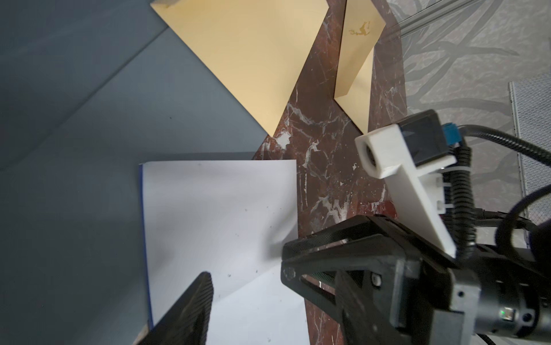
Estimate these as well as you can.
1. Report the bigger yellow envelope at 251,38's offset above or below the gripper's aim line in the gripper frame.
0.107 m up
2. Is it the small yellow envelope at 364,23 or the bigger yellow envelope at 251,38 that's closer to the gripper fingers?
the bigger yellow envelope
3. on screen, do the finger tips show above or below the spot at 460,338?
above
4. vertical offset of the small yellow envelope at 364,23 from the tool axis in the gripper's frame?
0.141 m up
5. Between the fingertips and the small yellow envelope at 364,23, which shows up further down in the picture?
the fingertips
